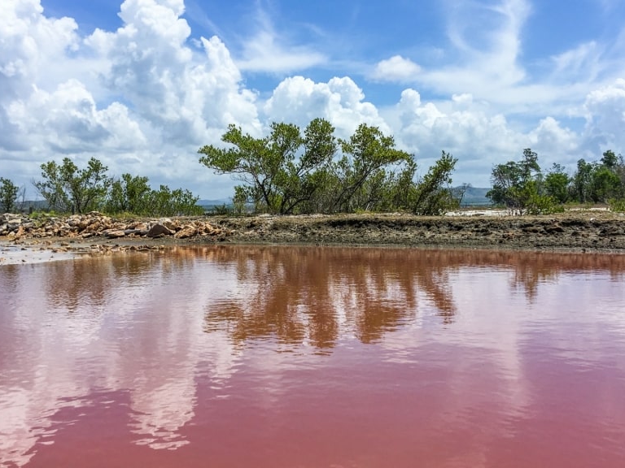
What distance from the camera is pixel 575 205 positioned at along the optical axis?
50138 millimetres

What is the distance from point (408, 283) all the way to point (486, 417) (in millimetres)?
8963

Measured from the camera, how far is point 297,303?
11.7 m

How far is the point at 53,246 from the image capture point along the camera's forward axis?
26844 mm

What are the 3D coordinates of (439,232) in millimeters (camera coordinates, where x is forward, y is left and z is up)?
(28055, -6762, 67)

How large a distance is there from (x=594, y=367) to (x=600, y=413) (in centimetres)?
166

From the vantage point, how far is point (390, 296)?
1246 centimetres

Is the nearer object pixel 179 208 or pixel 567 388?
pixel 567 388

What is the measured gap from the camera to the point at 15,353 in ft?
25.2

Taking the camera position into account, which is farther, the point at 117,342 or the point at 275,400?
the point at 117,342

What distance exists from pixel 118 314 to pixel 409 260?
502 inches

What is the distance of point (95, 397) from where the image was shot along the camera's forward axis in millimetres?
6070

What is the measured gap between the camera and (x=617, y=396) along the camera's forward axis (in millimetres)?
6241

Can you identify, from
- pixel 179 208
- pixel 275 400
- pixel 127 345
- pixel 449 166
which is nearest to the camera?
pixel 275 400

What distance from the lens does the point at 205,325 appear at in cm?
945

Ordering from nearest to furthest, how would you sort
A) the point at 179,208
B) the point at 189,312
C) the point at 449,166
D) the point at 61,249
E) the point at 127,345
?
the point at 127,345 < the point at 189,312 < the point at 61,249 < the point at 449,166 < the point at 179,208

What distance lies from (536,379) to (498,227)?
21.9 m

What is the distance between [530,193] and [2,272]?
2972 centimetres

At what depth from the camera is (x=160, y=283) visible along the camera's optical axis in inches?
574

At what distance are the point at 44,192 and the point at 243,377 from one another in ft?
155

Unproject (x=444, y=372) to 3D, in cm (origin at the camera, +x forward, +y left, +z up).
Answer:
(697, -175, -184)

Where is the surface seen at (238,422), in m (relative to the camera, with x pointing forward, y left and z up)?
(5.45, 0.78, -1.97)
